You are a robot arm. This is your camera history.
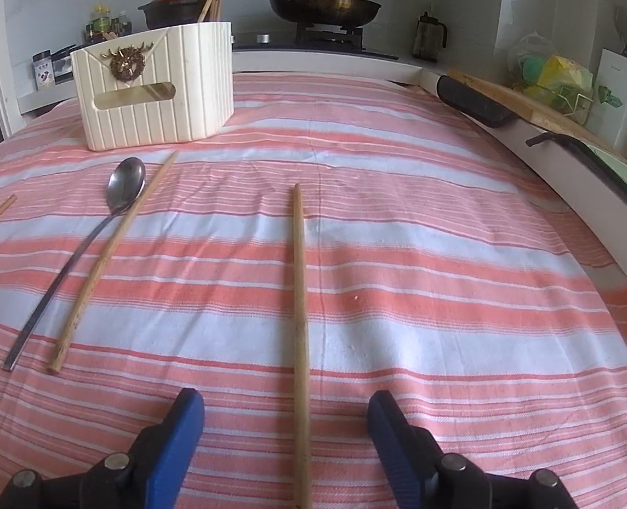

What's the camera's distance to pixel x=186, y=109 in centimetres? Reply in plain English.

It's 29 cm away.

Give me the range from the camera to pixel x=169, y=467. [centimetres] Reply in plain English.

It's about 7 cm away.

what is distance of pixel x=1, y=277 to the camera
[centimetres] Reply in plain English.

It's about 15 cm away.

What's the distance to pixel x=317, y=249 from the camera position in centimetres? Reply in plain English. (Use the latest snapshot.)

The depth is 19 cm.

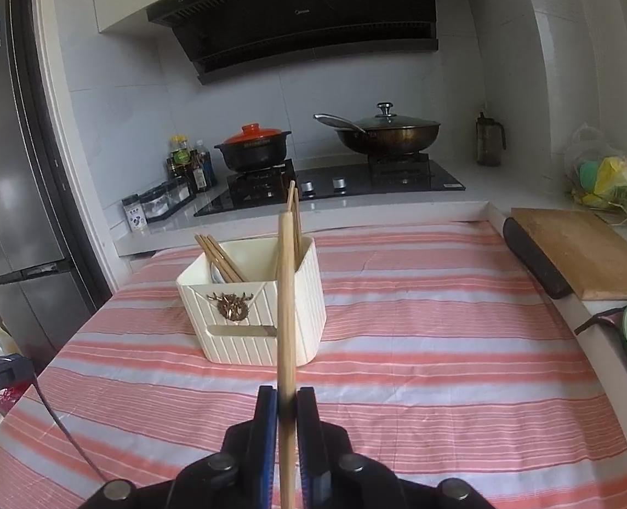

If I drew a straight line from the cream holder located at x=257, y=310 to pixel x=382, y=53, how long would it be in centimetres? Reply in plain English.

Roughly 115 cm.

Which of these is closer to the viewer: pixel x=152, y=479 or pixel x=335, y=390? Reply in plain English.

It looks like pixel x=152, y=479 is nearer.

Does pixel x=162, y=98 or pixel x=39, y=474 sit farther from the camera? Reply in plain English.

It would be pixel x=162, y=98.

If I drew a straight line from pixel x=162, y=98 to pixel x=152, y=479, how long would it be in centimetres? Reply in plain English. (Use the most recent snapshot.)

They're about 138 cm apart.

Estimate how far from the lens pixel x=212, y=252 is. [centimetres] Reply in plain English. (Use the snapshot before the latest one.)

18 cm or so.

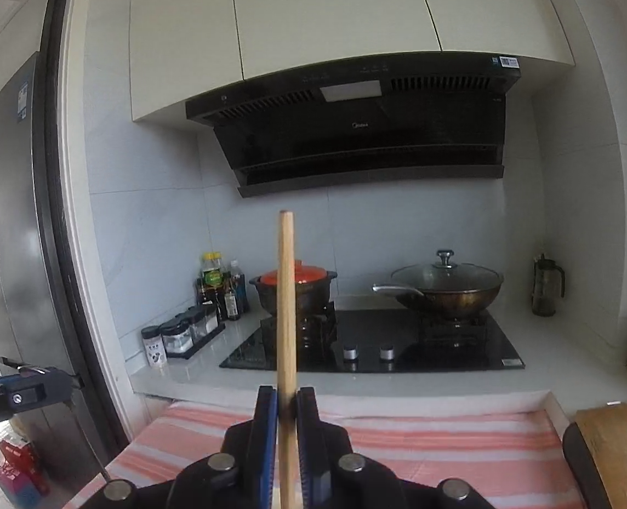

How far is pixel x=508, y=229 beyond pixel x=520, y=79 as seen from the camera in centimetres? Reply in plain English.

I'd say 25 cm.

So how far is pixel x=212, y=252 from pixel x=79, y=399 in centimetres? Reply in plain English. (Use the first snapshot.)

Around 10 cm.

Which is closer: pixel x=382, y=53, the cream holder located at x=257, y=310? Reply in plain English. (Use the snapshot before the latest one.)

Should be the cream holder located at x=257, y=310.

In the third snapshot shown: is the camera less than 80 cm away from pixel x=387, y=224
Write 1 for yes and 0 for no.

0

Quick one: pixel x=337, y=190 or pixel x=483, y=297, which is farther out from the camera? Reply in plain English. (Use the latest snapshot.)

The farther one is pixel x=337, y=190.

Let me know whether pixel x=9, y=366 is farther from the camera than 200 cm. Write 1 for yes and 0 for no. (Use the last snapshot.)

0

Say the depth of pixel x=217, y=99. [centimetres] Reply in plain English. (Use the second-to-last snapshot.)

Somewhere near 124 cm.

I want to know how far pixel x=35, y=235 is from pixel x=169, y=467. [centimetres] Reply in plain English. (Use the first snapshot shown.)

Close to 22 cm.

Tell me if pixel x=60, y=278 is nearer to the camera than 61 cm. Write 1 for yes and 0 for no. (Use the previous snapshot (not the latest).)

0

